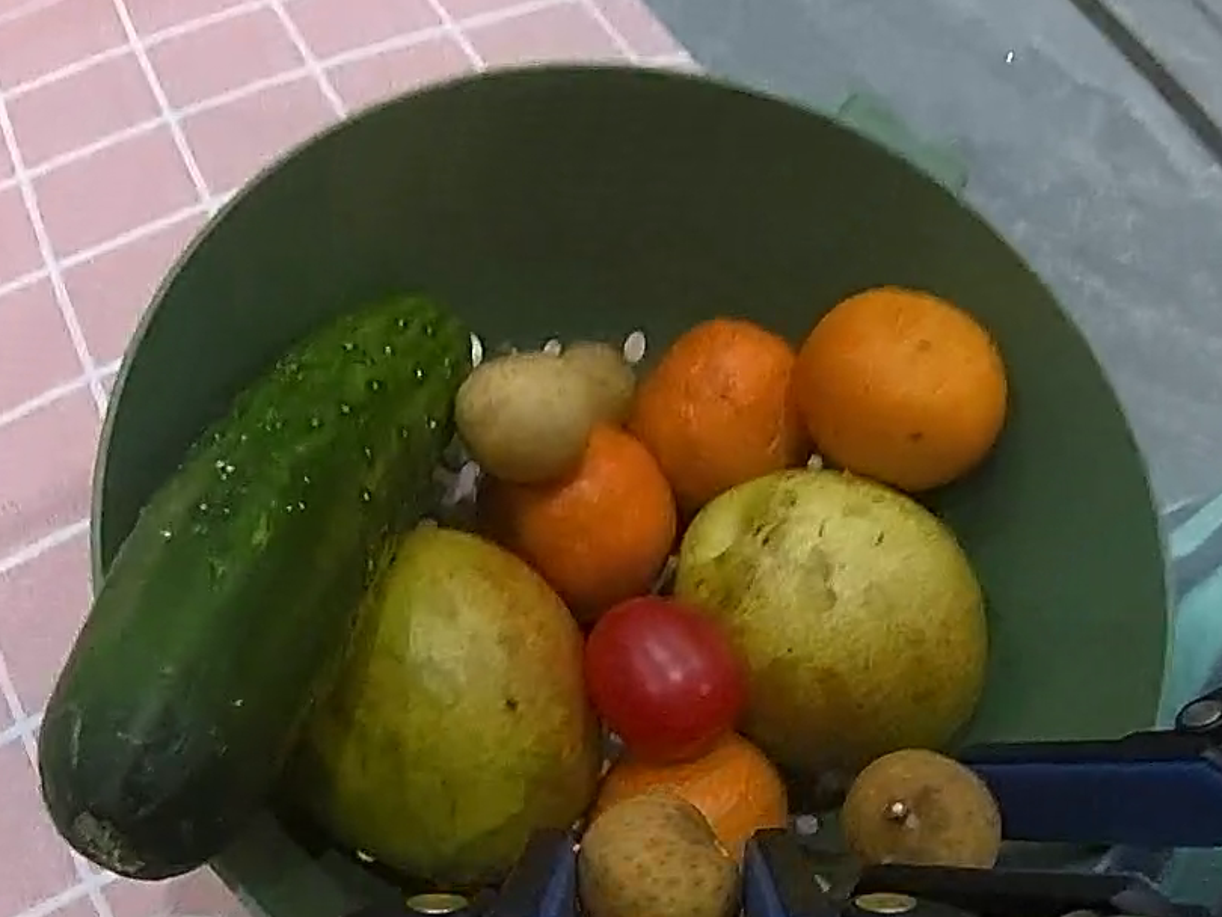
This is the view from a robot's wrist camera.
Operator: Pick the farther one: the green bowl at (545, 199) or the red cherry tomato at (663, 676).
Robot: The green bowl is more distant.
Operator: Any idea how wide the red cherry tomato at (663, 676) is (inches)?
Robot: About 1.0 in.
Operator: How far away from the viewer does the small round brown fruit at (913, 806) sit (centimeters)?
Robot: Around 17.2 cm.
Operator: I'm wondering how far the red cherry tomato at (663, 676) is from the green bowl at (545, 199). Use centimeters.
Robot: Somewhere around 11.1 cm.
